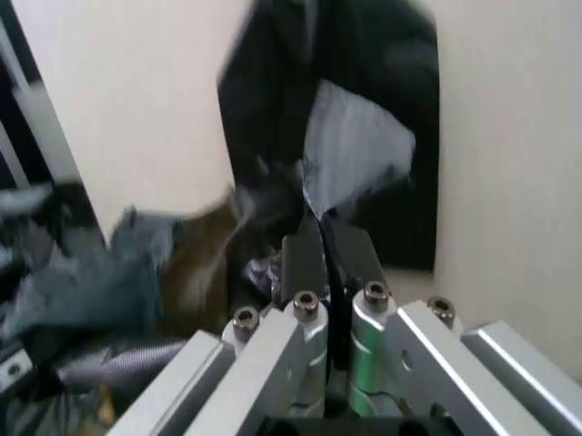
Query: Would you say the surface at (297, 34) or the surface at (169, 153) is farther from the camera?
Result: surface at (169, 153)
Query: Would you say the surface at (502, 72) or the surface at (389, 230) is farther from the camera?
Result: surface at (389, 230)
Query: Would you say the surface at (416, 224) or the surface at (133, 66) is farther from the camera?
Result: surface at (133, 66)
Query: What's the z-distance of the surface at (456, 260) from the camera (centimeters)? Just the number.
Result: 44.0
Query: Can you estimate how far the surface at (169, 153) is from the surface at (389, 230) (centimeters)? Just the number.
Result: 43.3
